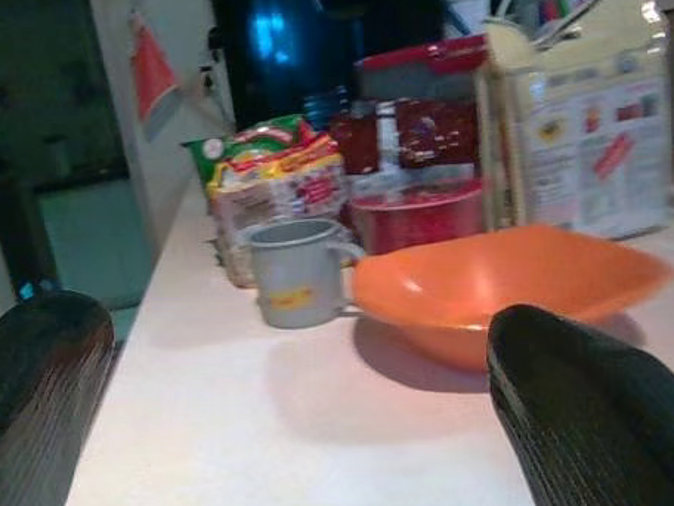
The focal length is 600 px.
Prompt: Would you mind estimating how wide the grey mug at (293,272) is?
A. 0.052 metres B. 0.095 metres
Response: B

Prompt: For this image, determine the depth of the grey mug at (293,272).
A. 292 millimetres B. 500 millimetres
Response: B

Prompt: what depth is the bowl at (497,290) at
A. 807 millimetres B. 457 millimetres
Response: B

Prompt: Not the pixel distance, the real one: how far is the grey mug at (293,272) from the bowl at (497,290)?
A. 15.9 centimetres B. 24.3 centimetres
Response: A

